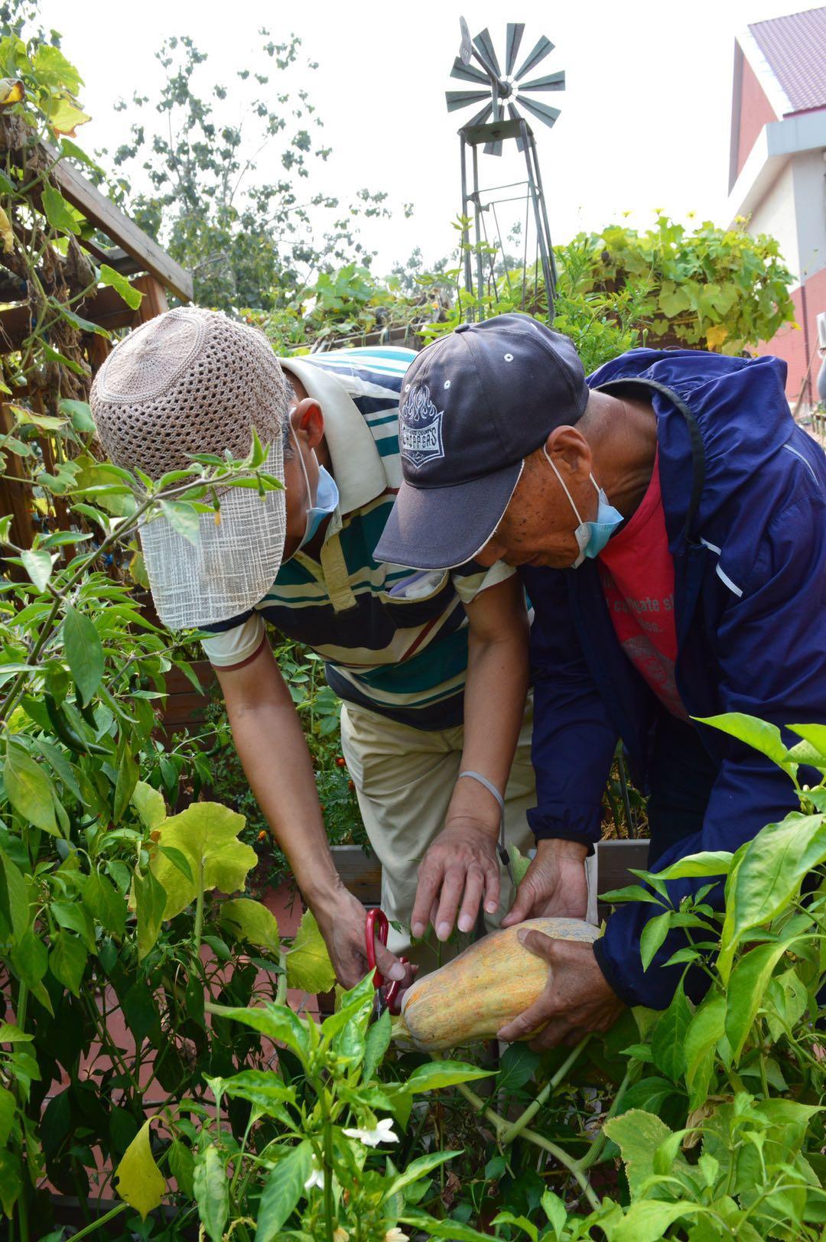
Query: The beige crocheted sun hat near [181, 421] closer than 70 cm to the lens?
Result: no
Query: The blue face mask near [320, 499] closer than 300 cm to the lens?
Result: yes
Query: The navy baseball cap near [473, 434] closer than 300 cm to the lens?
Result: yes
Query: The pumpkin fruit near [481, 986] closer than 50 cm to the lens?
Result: no
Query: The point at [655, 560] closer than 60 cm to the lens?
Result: no
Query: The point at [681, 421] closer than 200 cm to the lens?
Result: yes
